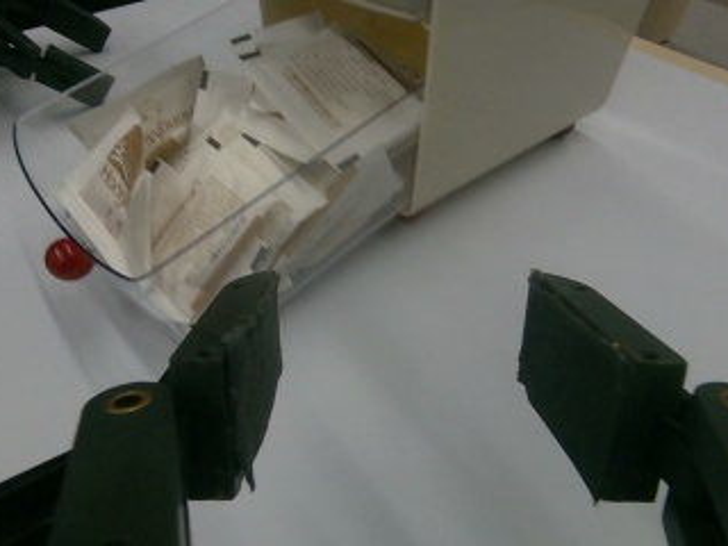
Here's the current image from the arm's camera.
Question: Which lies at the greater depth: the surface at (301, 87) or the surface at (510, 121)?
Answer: surface at (510, 121)

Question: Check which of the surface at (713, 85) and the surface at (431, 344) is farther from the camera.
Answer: surface at (713, 85)

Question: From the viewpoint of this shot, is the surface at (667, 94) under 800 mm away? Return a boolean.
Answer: true

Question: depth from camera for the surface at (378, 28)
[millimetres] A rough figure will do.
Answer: 209

